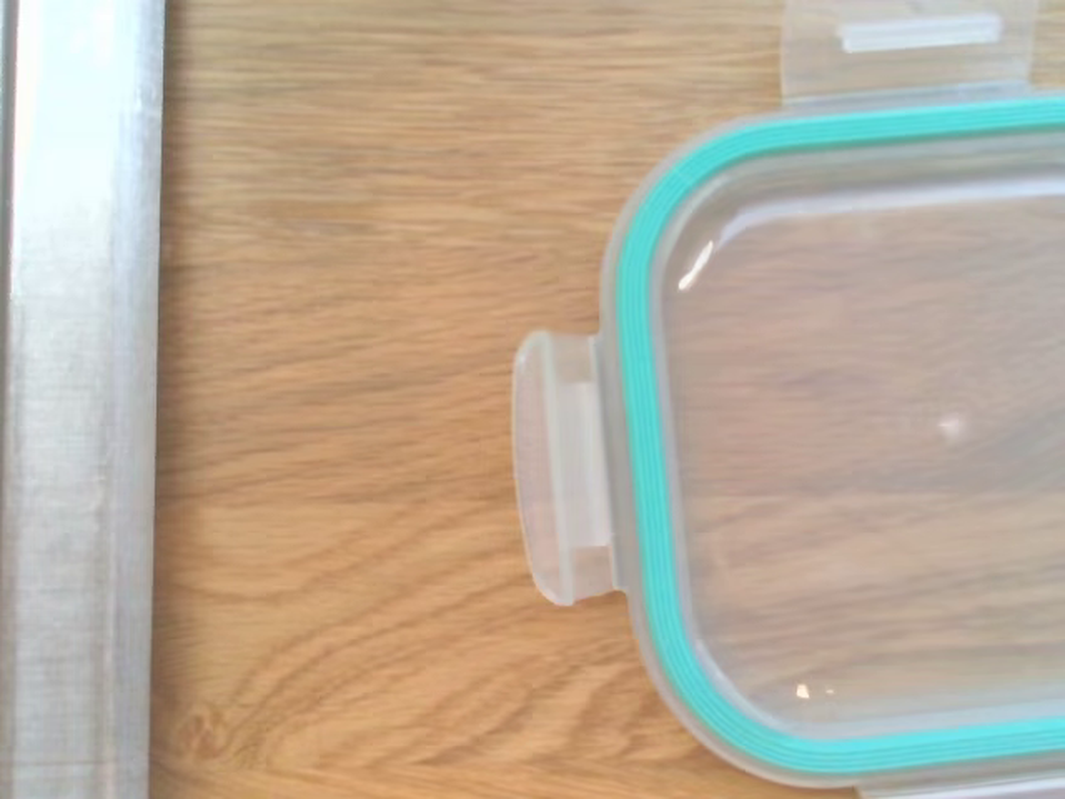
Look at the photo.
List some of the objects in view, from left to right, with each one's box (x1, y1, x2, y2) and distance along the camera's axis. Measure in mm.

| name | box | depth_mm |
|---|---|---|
| silver metal bar | [0, 0, 163, 799] | 189 |
| clear plastic container lid | [516, 0, 1065, 796] | 198 |

